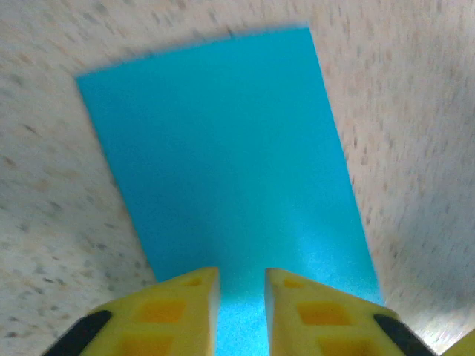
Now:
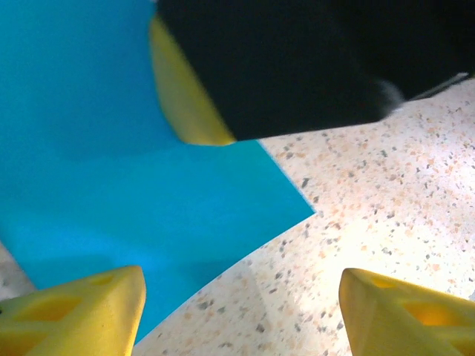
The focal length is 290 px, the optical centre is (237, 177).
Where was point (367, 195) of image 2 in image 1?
out of view
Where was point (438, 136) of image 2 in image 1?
out of view
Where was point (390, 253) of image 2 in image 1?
out of view
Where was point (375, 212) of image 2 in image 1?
out of view
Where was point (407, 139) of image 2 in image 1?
out of view
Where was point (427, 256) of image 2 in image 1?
out of view
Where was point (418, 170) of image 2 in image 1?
out of view
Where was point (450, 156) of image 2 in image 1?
out of view
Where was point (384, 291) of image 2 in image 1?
on the gripper
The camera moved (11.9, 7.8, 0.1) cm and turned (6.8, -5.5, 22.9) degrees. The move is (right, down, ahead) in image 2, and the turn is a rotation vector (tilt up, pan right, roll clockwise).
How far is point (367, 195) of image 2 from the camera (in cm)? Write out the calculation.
In image 1: out of view, so can't triangulate
Depth ≈ 14.0 cm
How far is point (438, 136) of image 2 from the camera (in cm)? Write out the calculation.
In image 1: out of view, so can't triangulate
Depth ≈ 15.9 cm
